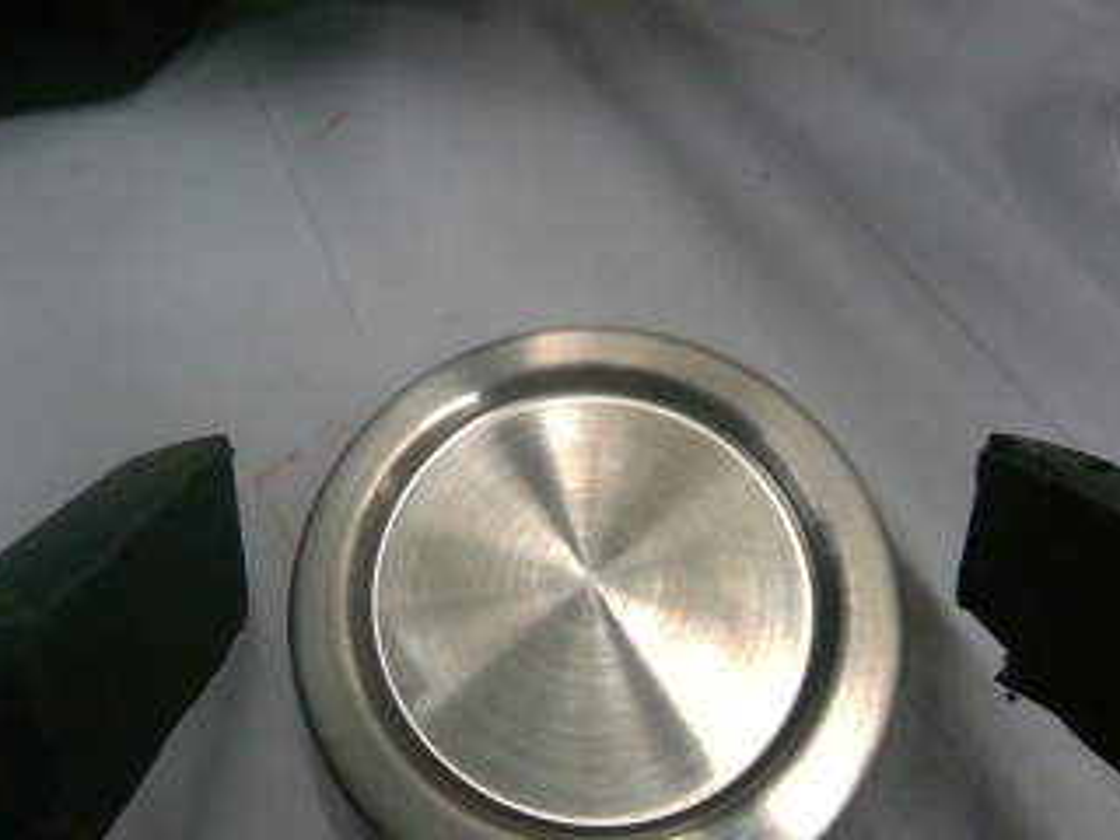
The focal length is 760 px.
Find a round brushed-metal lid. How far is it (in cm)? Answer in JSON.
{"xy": [596, 631], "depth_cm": 8.7}
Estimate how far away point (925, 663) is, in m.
0.100
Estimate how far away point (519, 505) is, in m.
0.095
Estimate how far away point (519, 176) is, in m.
0.150
